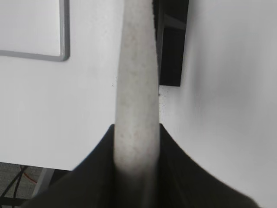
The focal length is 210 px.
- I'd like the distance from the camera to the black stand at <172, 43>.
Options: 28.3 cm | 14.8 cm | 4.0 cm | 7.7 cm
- 28.3 cm
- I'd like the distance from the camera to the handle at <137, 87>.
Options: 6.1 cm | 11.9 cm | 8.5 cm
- 8.5 cm
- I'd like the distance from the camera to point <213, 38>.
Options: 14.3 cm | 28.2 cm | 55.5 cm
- 28.2 cm
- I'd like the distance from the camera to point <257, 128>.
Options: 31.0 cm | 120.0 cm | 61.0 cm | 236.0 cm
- 31.0 cm
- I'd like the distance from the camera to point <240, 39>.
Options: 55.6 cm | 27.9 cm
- 27.9 cm
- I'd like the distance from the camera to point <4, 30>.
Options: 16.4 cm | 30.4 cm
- 30.4 cm
